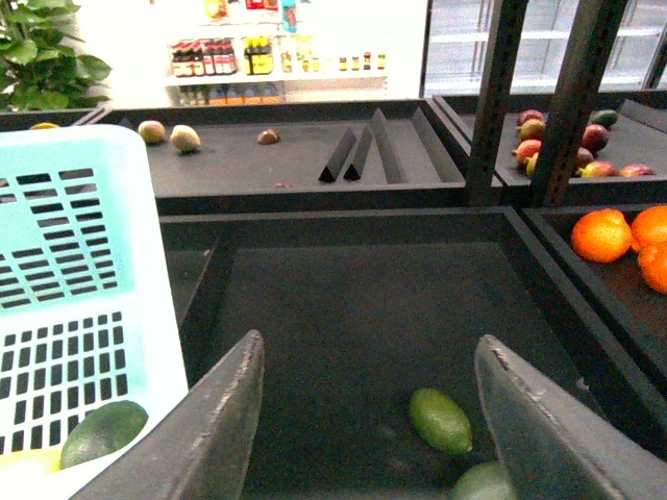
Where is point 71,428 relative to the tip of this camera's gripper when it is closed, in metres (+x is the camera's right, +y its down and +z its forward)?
(-0.236, 0.129, 0.257)

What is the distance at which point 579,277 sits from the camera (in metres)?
0.653

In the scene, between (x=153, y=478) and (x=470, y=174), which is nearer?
(x=153, y=478)

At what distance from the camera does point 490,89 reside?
2.390 feet

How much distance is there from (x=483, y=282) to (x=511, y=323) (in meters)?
0.107

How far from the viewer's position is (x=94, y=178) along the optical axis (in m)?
0.352

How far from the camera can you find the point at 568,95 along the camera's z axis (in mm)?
735

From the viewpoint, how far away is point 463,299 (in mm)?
718

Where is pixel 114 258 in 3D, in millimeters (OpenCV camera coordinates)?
(-218, 4, 410)

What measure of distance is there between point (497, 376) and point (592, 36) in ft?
2.619

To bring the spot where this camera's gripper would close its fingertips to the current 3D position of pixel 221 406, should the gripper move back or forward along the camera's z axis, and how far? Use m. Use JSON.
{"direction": "back", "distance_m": 0.025}

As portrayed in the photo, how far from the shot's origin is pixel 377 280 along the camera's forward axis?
0.767 m

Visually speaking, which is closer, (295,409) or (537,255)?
(295,409)

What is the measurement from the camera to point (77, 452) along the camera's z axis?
11.53 inches

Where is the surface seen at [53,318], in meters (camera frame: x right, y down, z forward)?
(-0.286, 0.065, 0.420)

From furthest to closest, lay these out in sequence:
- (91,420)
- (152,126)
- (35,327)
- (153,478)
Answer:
(152,126), (35,327), (91,420), (153,478)

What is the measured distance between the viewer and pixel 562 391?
3.00 inches

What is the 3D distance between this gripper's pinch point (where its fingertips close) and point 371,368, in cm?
52.0

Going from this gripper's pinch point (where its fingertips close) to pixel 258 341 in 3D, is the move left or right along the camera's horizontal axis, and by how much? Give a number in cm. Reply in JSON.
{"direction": "left", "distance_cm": 2.5}

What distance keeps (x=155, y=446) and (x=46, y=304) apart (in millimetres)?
444

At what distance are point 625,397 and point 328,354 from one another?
1.253 ft

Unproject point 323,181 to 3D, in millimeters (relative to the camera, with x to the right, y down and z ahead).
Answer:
(-27, -193, 1097)

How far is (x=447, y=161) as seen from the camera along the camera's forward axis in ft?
3.616

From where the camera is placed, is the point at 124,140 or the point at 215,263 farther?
the point at 215,263

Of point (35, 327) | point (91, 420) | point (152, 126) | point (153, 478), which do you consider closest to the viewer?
point (153, 478)

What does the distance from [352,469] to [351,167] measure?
80.0 centimetres

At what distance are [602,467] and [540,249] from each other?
738mm
